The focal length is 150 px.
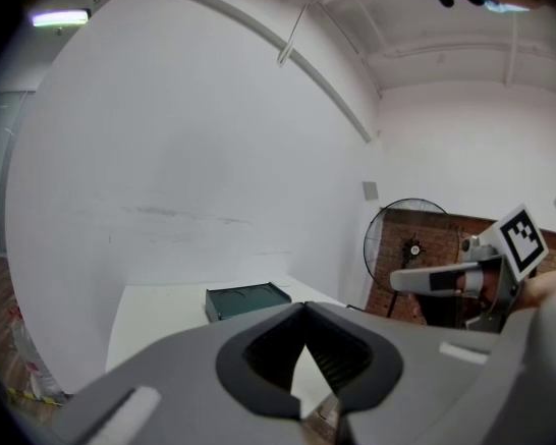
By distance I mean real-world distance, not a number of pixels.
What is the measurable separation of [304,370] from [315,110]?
4.276 feet

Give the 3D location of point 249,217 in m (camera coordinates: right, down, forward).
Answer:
(-0.132, -0.024, 0.724)

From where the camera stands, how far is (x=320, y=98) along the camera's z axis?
920 millimetres

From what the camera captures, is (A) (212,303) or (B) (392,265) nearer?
(A) (212,303)

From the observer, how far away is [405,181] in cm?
124.6

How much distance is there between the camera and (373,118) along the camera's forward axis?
4.688ft

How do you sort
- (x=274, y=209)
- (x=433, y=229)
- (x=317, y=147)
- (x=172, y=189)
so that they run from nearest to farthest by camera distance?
(x=172, y=189) < (x=274, y=209) < (x=317, y=147) < (x=433, y=229)

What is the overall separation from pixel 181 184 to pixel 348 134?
1.355 m

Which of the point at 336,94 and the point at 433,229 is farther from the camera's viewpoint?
the point at 433,229

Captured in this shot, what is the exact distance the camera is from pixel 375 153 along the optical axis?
59.36 inches

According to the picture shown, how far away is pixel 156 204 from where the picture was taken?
1.596ft

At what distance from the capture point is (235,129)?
0.625m

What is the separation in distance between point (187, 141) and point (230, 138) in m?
0.178

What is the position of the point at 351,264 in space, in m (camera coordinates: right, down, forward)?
(0.777, 0.443, 1.471)

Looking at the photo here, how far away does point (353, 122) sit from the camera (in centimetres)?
122.2

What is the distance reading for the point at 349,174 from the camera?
125.6cm

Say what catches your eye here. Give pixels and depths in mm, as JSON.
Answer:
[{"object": "box", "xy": [246, 300], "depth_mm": 442}]

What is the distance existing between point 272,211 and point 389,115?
2.030 meters
